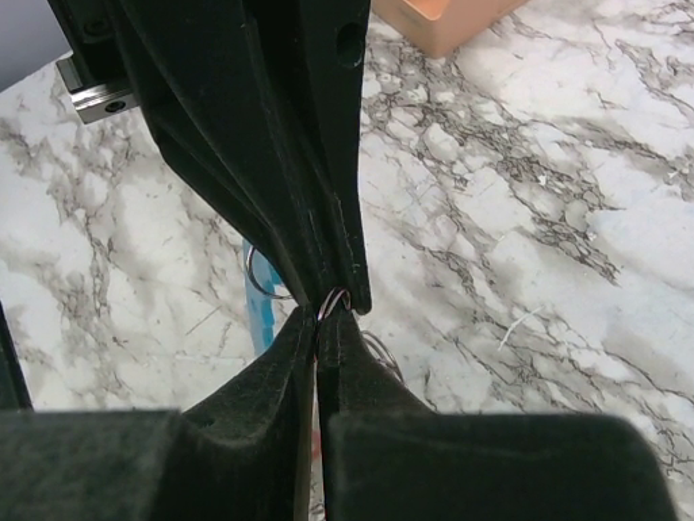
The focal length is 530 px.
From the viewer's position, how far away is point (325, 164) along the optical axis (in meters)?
0.128

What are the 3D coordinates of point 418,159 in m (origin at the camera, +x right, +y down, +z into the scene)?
(0.056, -0.080, 0.417)

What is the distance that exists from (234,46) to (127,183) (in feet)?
1.340

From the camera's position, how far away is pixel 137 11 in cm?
8.7

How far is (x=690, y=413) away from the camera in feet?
0.981

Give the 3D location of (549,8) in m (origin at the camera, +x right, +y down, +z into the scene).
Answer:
(0.179, -0.222, 0.463)

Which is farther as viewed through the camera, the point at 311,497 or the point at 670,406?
the point at 670,406

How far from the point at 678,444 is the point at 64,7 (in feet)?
1.121

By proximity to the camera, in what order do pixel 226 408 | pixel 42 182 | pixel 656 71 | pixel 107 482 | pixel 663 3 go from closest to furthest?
pixel 107 482
pixel 226 408
pixel 656 71
pixel 663 3
pixel 42 182

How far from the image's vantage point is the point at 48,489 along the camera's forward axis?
1.24 inches

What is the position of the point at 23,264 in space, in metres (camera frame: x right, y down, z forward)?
(-0.276, 0.003, 0.451)

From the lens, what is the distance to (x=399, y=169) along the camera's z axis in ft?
1.363

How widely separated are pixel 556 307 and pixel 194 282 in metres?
0.260

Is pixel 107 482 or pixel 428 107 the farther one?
pixel 428 107

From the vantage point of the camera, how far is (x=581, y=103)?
410 millimetres

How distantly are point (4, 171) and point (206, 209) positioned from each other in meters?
0.234

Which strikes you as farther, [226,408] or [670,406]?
[670,406]

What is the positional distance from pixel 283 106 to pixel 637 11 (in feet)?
1.470

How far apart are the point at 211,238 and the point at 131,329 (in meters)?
0.091

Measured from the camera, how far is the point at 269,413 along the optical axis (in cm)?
7.7

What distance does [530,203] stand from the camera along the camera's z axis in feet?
1.245

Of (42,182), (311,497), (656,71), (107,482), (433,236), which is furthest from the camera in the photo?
(42,182)

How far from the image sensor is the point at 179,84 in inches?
3.93
